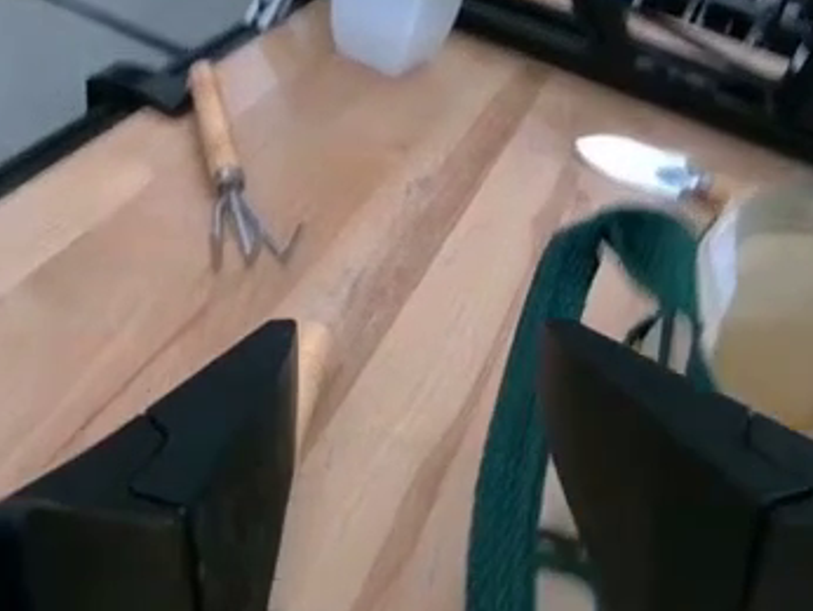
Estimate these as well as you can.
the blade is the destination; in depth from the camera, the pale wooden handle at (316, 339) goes farther
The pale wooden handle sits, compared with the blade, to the left in the photo.
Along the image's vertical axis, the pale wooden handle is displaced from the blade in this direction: down.
